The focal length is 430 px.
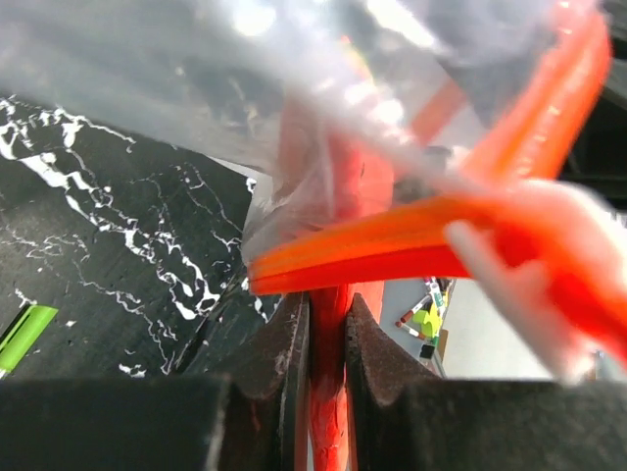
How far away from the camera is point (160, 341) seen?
14.11 inches

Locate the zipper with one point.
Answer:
(386, 251)

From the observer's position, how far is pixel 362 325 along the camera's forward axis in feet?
0.334

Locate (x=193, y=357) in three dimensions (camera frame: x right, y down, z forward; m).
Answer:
(-0.109, 0.112, 0.391)

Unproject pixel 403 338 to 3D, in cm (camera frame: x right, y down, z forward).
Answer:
(17.0, 19.3, 78.8)

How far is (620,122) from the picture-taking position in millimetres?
129

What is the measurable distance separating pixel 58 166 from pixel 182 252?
0.119 m

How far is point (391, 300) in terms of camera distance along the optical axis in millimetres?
744

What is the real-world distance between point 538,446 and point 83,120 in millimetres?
338

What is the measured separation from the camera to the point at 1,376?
0.856 feet

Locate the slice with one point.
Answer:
(328, 392)

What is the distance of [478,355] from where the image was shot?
7.480 ft

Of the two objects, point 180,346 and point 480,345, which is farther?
point 480,345

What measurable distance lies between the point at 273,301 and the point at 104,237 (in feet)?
0.688

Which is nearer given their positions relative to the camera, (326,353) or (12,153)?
(326,353)

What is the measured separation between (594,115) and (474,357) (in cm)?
241.0

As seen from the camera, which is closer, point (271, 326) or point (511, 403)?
point (511, 403)

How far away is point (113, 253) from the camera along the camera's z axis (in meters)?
0.322

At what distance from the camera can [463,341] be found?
2343 millimetres
